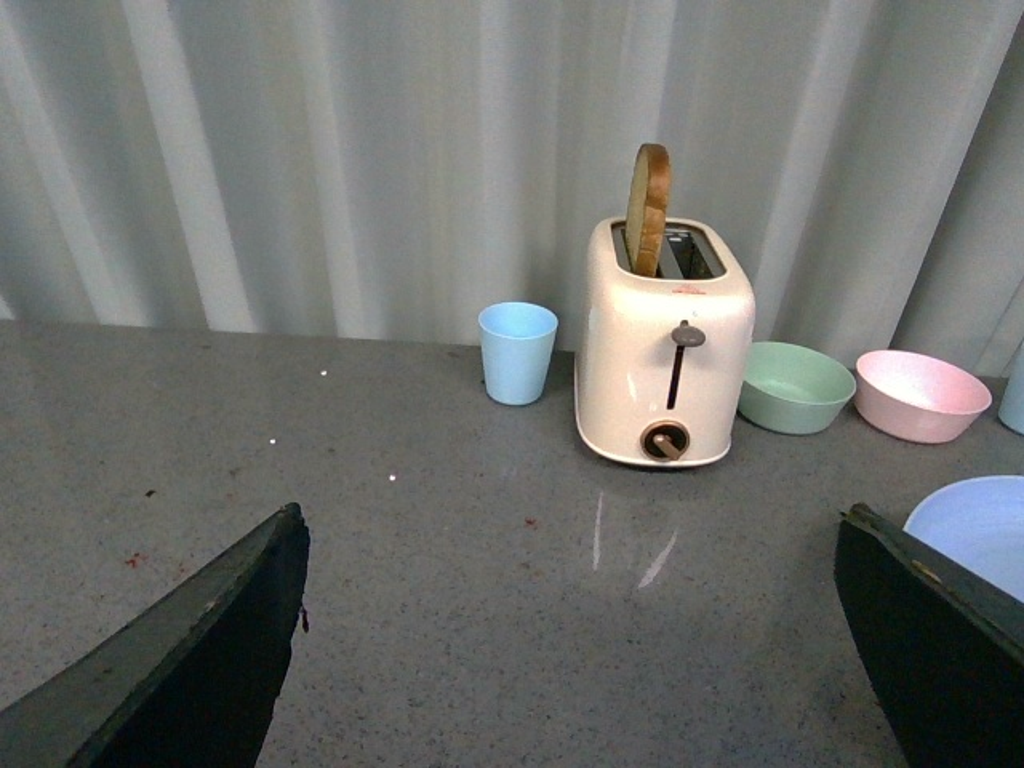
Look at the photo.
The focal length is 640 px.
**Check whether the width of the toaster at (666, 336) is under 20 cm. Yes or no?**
yes

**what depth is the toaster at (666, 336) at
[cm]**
48.0 cm

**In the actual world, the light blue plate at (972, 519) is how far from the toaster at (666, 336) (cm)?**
25.1 cm

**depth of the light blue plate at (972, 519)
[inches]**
17.7 in

